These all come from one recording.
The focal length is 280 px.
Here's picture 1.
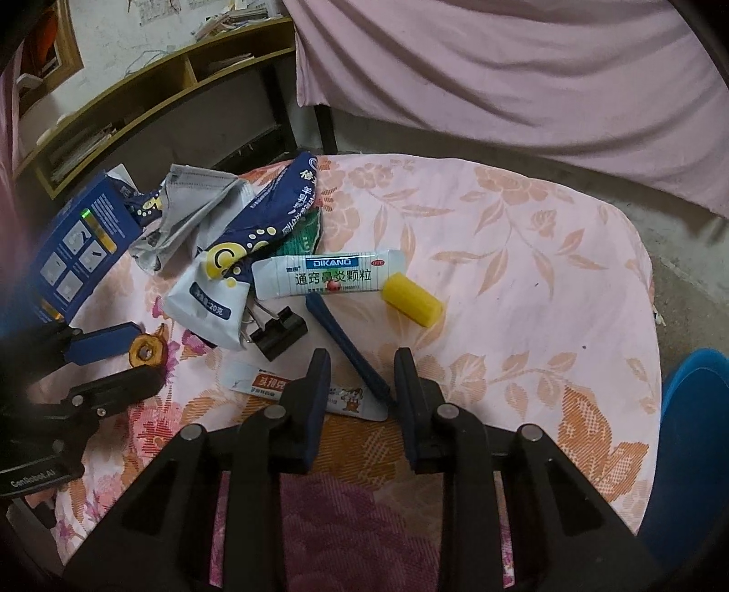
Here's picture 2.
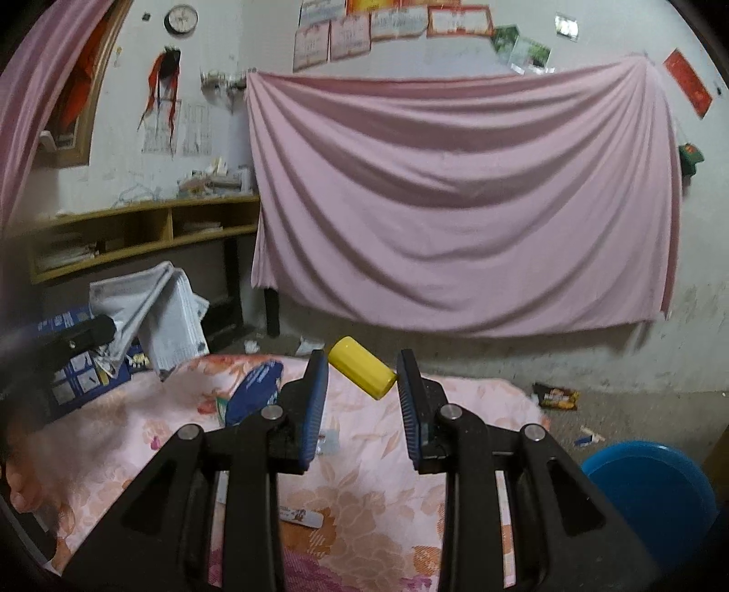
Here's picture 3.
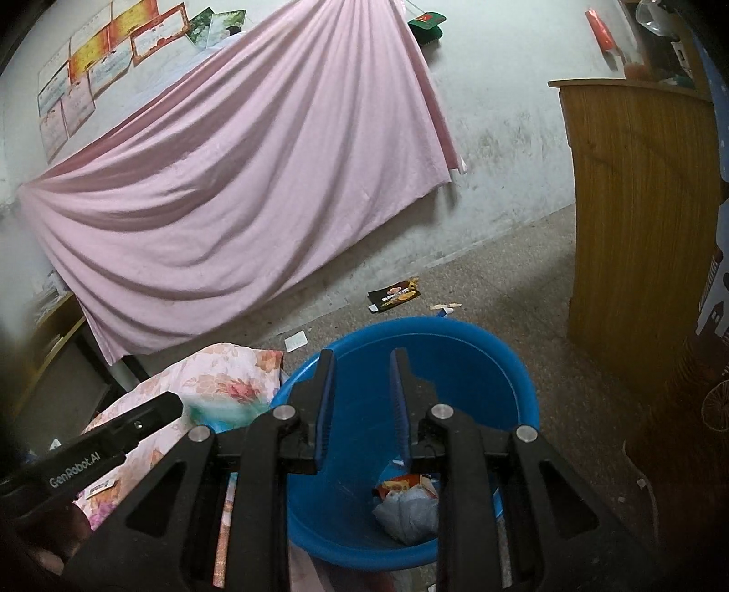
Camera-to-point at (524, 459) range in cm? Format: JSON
{"value_cm": 5.4}
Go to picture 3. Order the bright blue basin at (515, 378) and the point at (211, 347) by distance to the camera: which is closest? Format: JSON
{"value": "bright blue basin at (515, 378)"}
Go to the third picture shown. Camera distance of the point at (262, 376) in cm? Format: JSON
{"value_cm": 35.4}
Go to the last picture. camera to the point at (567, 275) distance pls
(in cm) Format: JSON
{"value_cm": 90.5}
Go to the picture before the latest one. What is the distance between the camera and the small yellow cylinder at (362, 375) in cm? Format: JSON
{"value_cm": 11.4}
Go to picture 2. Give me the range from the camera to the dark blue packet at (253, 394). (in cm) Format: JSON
{"value_cm": 23.3}
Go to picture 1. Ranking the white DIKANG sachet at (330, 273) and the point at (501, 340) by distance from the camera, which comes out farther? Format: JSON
{"value": "white DIKANG sachet at (330, 273)"}
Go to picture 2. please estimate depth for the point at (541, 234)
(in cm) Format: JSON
{"value_cm": 79.4}
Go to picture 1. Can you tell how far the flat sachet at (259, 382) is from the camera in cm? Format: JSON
{"value_cm": 11.1}
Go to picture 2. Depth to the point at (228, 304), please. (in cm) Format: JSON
{"value_cm": 143.3}
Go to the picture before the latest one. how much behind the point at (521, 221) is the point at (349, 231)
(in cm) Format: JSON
{"value_cm": 20.7}
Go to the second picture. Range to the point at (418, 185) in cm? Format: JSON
{"value_cm": 91.8}
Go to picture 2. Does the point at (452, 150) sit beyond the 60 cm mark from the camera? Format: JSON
{"value": true}
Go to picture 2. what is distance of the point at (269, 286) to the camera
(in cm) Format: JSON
{"value_cm": 123.9}
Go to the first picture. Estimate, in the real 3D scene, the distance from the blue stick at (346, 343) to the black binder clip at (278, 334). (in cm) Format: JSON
{"value_cm": 3.1}
